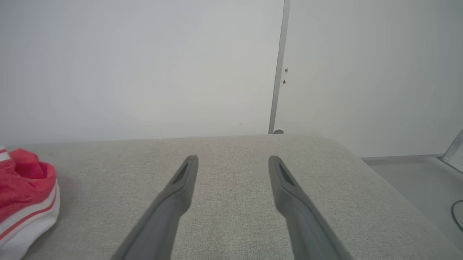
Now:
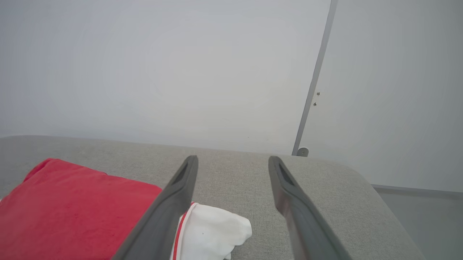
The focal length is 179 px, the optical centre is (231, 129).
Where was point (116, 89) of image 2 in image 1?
[59, 83]
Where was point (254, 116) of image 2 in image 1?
[224, 98]
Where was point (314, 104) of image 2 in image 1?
[284, 81]
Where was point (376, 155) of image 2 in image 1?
[346, 128]
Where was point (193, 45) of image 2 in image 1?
[145, 22]
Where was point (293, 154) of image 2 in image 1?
[269, 135]
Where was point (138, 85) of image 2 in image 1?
[85, 75]
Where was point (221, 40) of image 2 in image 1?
[177, 14]
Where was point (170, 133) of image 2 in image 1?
[133, 130]
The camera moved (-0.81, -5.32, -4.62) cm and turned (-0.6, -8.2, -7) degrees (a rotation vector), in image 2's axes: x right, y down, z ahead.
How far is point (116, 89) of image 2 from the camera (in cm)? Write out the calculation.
Same point in image 1: (59, 83)
Lens distortion: too large to triangulate
Depth by eye ≈ 58.7 cm
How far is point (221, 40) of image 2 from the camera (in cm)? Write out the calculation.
Same point in image 1: (177, 14)
Lens distortion: small
Without the rotation = (177, 14) rotated by (0.6, 8.2, 7) degrees = (218, 10)
Shift in y = 10 - 40 = -30 px
Pixels from centre = 10 - 129 = -119 px
Depth = (focal length * move down - pixels from centre * move ahead) / shift = (179 * (-5.32) - (-119) * (-4.62)) / (-30) = (-952.28 - 549.78) / (-30) = -1502.06 / (-30) = 50.1 cm
